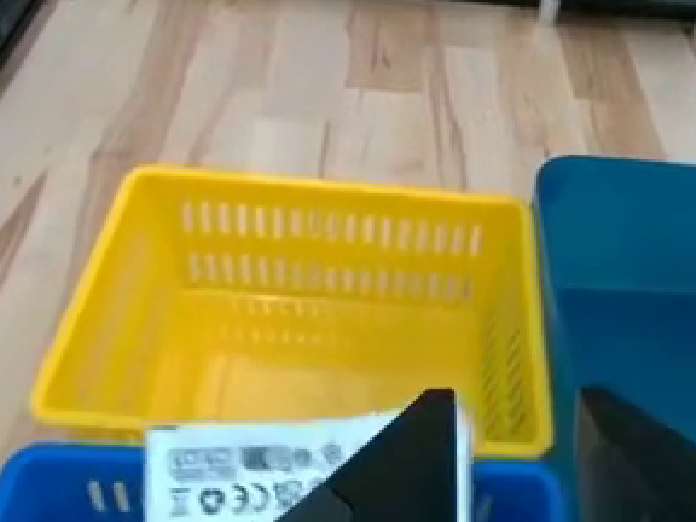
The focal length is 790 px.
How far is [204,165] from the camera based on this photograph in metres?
0.410

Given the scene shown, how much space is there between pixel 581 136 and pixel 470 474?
0.275 meters

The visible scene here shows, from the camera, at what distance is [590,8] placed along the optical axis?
0.514m

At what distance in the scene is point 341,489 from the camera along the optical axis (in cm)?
7.4

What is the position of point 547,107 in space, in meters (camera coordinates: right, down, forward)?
(0.117, -0.090, 0.450)

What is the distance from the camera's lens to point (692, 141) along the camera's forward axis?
0.431 meters

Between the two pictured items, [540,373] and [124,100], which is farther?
[124,100]

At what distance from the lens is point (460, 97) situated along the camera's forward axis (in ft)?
1.496

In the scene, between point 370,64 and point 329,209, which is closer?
point 329,209

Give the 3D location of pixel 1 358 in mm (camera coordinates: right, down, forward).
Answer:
(-135, 39, 328)

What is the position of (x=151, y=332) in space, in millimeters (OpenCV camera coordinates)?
(-74, 28, 311)

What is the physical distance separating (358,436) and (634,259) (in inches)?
7.22

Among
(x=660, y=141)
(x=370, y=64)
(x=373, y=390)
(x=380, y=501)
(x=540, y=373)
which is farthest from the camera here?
(x=370, y=64)

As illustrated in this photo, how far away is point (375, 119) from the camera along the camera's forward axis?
44.0 centimetres

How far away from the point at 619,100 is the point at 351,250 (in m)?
0.229

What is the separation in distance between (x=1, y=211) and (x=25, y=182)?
0.021 metres

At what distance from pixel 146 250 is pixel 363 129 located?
16.1cm

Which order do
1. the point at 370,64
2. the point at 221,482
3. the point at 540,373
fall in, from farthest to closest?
the point at 370,64, the point at 540,373, the point at 221,482

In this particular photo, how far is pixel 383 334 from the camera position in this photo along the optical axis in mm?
331

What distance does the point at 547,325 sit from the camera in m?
0.257

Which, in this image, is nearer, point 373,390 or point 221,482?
point 221,482

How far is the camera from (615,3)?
1.647 feet

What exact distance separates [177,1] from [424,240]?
302 mm
